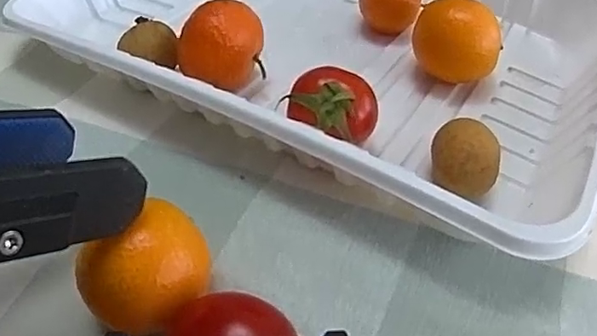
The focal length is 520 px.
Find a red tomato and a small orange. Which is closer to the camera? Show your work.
Red tomato: pixel (332, 100), depth ≈ 16.0 cm
Small orange: pixel (134, 277), depth ≈ 12.9 cm
Compare the depths: 12.9 < 16.0
Closer to the camera: small orange
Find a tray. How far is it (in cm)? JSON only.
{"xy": [550, 100], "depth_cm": 19.8}
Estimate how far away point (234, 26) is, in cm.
19.3
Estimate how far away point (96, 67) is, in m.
0.232
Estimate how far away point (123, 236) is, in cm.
13.1
